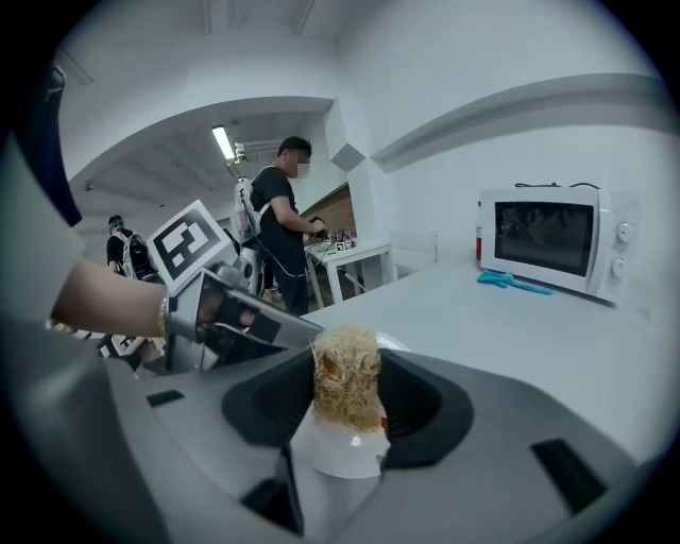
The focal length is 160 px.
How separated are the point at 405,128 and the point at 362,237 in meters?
1.035

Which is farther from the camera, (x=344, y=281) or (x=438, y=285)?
(x=344, y=281)

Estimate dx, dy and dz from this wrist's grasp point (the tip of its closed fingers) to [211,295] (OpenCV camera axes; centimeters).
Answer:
(-10.1, -3.2, 0.1)

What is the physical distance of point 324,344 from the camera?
9.5cm

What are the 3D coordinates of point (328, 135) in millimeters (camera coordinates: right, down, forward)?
(-163, -1346, 1318)

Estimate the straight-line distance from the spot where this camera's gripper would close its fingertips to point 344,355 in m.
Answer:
0.018

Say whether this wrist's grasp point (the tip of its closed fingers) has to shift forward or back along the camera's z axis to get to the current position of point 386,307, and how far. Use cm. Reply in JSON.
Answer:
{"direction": "forward", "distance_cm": 25.8}

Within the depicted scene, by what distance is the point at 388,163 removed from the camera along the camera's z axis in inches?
47.61

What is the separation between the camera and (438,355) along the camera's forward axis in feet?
0.677

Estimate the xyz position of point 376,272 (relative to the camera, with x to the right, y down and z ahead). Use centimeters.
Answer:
(31.9, 2.1, 160.5)

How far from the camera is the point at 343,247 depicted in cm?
111.0

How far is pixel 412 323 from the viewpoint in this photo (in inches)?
11.49

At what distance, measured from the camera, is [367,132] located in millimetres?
1102

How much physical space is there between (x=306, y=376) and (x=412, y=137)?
4.325 ft

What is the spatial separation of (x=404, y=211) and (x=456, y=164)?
553 millimetres

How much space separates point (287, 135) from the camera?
2685mm

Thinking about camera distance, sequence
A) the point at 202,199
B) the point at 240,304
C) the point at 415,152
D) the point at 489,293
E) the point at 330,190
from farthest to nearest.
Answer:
the point at 202,199 → the point at 330,190 → the point at 415,152 → the point at 489,293 → the point at 240,304

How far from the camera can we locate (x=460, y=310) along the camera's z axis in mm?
290

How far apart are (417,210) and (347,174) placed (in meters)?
0.863

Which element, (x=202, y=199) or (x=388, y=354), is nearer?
(x=388, y=354)

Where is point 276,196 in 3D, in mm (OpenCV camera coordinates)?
(-374, -407, 792)

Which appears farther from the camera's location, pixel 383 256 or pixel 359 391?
pixel 383 256

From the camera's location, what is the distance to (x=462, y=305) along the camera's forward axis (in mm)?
305

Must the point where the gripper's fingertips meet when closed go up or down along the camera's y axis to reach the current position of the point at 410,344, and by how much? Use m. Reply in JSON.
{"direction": "down", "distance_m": 0.070}

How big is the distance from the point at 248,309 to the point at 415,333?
0.266 metres

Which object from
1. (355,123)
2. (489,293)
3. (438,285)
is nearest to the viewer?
(489,293)

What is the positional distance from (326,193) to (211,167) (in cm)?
348.1
